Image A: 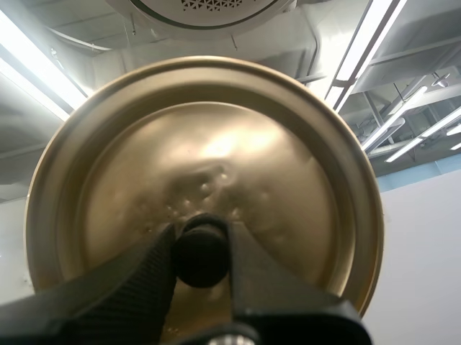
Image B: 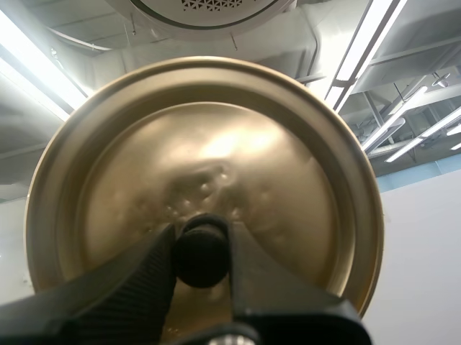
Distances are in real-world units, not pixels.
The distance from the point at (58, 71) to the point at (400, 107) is 3.21m.
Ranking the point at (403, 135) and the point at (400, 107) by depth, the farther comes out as the point at (403, 135).
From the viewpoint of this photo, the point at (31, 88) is 1.38m away.
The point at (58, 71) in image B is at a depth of 1.41m.
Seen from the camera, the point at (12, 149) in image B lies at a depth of 2.32m.
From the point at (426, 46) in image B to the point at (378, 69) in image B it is 0.37m.
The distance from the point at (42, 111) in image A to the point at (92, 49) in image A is 0.60m.
